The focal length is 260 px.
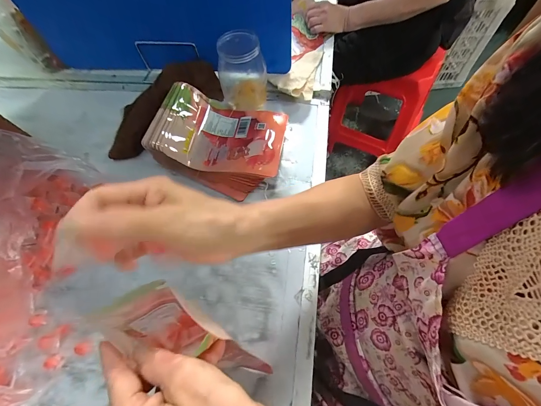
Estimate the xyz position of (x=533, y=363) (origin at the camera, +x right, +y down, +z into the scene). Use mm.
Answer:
(168, 103, 166)

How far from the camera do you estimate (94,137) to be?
602mm

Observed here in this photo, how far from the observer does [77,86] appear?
0.67m

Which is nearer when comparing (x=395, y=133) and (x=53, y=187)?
(x=53, y=187)

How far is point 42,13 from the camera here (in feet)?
1.83

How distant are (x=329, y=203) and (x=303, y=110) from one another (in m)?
0.37

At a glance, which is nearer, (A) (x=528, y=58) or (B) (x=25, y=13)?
(A) (x=528, y=58)

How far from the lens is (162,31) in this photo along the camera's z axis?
0.53 meters

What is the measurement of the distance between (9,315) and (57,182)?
0.23 m

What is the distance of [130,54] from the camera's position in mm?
634

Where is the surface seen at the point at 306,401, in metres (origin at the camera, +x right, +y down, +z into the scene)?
(0.048, 0.265, 0.345)

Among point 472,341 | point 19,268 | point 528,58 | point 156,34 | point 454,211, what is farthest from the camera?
point 156,34

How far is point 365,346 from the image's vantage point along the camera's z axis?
351mm

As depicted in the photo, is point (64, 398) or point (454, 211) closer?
point (454, 211)

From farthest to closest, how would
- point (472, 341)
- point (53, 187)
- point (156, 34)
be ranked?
1. point (156, 34)
2. point (53, 187)
3. point (472, 341)

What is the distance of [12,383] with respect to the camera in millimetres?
372

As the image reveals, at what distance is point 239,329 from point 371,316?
0.630 feet

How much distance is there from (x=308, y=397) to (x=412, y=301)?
0.20 meters

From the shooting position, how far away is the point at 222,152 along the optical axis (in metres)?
0.51

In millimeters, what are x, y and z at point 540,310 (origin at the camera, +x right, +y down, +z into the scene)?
(172, 69, 165)

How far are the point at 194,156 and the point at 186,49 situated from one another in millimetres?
284

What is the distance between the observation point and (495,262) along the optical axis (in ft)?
0.66

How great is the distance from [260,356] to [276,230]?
0.24 meters
